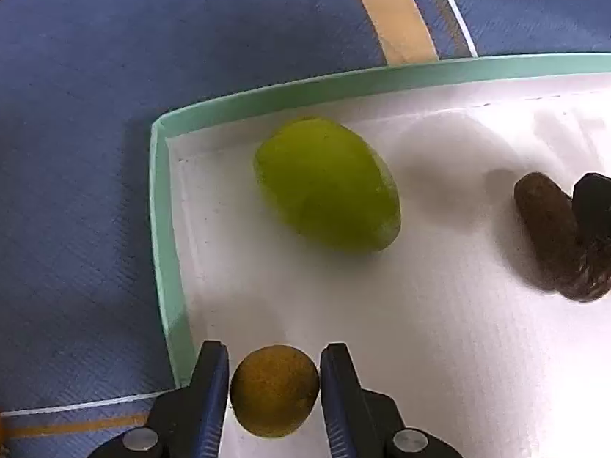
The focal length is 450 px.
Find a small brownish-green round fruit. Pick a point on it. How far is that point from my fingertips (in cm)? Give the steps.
Where the fingertips would meet: at (267, 351), depth ≈ 13.1 cm
Small brownish-green round fruit: at (275, 400), depth ≈ 10.9 cm
Forward = object depth − fingertip depth = 10.9 − 13.1 = -2.2 cm
Right of the fingertips ≈ 0.2 cm
Down from the fingertips ≈ 0.7 cm
Total distance = √(forward² + right² + down²) = √((-2.2)² + 0.2² + 0.7²) = 2.3 cm
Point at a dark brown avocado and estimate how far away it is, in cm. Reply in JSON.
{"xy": [552, 237], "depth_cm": 14.0}
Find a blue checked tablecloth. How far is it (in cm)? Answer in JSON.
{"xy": [57, 131], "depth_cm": 17.6}
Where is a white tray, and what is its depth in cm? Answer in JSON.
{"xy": [165, 234], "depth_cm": 13.8}
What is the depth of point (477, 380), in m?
0.148
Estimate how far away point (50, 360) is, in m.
0.153
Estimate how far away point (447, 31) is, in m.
0.184
